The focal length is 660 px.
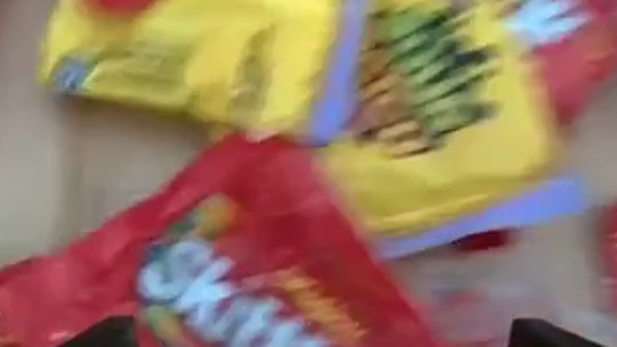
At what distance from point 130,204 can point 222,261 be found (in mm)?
38

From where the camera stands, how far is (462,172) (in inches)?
6.04

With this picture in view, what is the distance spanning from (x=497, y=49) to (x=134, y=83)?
87 millimetres

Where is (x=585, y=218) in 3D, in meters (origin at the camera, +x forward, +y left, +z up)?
(0.174, -0.071, -0.012)

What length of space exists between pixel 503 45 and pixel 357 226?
6.2 centimetres

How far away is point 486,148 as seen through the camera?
15.5cm

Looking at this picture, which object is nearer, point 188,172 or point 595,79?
point 188,172

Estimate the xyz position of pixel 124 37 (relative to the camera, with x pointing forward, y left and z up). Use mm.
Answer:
(157, 45, 33)

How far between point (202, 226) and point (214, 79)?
0.04 meters

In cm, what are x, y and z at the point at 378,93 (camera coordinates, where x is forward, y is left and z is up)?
(16.0, -1.6, 1.9)

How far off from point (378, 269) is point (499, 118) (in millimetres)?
52

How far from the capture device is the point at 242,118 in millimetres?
152

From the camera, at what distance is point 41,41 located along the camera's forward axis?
0.17m

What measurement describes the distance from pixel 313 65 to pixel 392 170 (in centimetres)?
3.1

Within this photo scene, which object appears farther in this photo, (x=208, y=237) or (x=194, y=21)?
(x=194, y=21)

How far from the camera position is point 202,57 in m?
0.16

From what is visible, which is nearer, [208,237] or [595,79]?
[208,237]

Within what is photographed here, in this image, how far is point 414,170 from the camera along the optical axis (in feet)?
0.51

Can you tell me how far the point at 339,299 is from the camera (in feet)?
0.40

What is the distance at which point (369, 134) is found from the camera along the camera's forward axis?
0.513 feet

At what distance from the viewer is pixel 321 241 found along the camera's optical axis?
13.3cm
